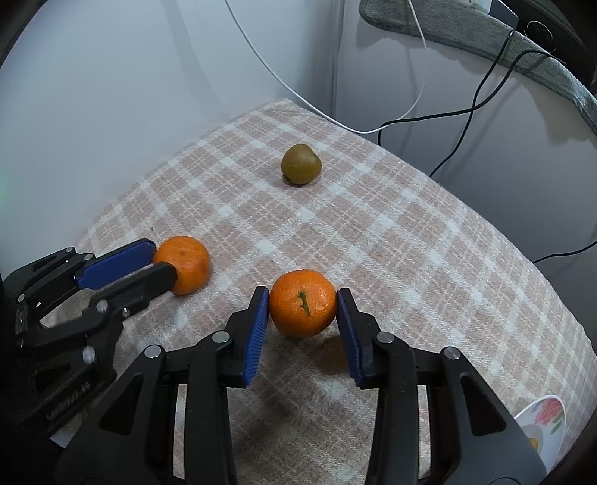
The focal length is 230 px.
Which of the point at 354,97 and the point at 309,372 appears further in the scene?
the point at 354,97

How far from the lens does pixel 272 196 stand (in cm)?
18.3

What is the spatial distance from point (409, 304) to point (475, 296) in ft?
0.202

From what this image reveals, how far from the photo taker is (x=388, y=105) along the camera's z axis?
1.011 ft

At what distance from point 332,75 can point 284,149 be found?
9.61 inches

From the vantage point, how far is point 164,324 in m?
0.127

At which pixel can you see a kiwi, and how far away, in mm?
(301,164), 173 mm

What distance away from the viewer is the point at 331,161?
205mm

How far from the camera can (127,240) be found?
6.44 inches

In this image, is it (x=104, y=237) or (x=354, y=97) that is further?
(x=354, y=97)

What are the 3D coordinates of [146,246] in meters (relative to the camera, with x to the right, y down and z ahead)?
(-0.098, 0.007, 0.122)

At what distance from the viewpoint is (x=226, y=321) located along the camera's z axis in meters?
0.131

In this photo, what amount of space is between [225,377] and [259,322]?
0.032m

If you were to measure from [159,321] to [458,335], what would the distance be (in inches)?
8.11

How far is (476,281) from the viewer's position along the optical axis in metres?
0.139

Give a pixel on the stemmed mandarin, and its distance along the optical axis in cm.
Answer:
[303, 303], 10.7 cm

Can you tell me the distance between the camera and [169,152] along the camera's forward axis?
0.726ft

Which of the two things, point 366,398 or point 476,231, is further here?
point 476,231

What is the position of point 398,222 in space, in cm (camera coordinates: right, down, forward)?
(7.6, -1.0, 16.7)

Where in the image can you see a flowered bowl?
(540, 421)
